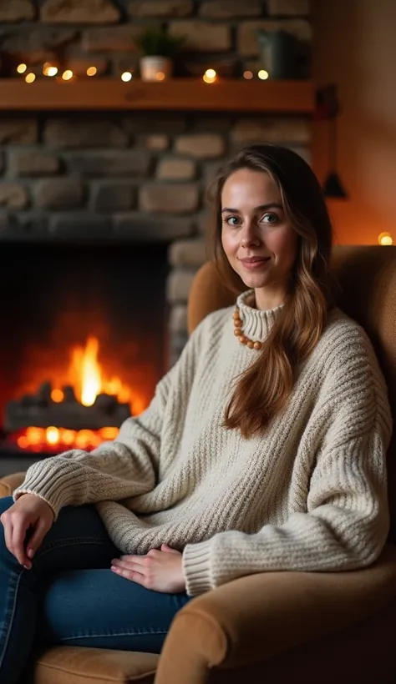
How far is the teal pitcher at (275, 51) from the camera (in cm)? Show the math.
Endpoints: (277, 30), (277, 79)
Physical size ≈ 15.4 cm
Size in pixels = 79 − 30 = 49 px
Focal length ≈ 960 px
Distance from the camera = focal length × physical size / size in pixels = 960 × 15.4 / 49 = 301.7 cm
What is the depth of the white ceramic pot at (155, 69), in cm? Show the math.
Endpoints: (140, 69), (171, 69)
Physical size ≈ 10.0 cm
Size in pixels = 171 − 140 = 31 px
Distance from the camera = focal length × physical size / size in pixels = 960 × 10.0 / 31 = 309.7 cm
